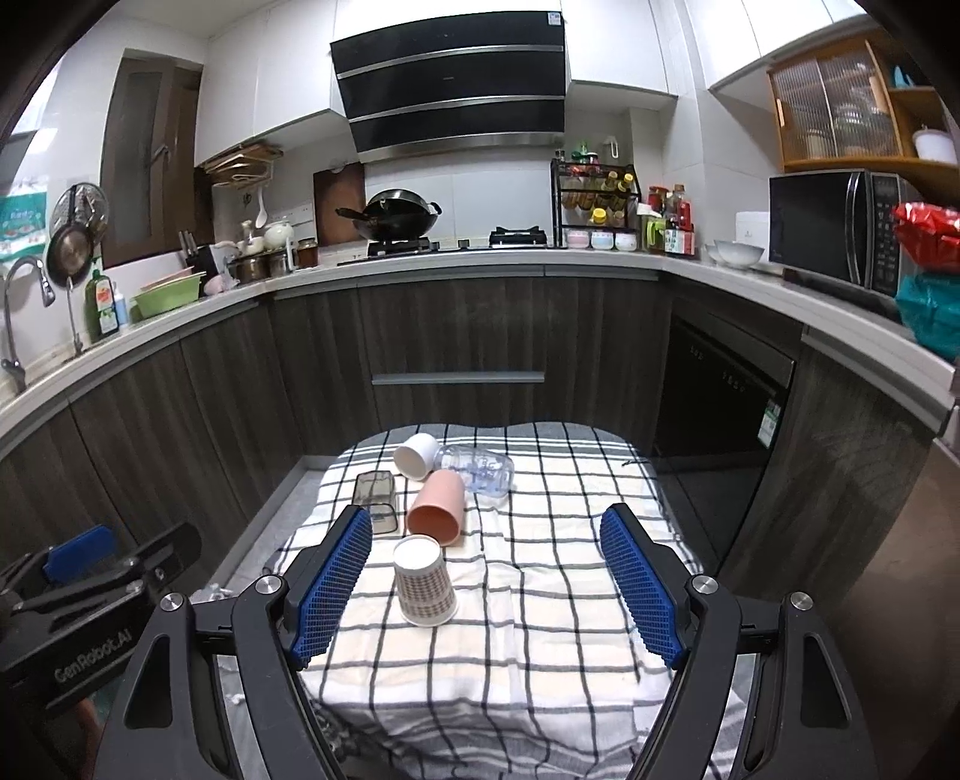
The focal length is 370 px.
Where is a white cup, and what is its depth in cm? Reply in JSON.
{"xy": [416, 455], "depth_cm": 61.0}
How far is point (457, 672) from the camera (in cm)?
31.7
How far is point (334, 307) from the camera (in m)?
1.147
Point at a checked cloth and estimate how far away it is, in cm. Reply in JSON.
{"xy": [540, 600], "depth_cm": 39.9}
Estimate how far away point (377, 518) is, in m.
0.541
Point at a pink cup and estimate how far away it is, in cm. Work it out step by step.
Pixel: (437, 503)
Edge pixels: (416, 495), (464, 515)
Size in pixels = sqrt((464 - 416)^2 + (515 - 495)^2) = 52 px
Actual size ≈ 7.0 cm
Distance = focal length * actual size / size in pixels = 370 * 7.0 / 52 = 49.8 cm
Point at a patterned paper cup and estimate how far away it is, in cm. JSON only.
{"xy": [423, 581], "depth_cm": 35.0}
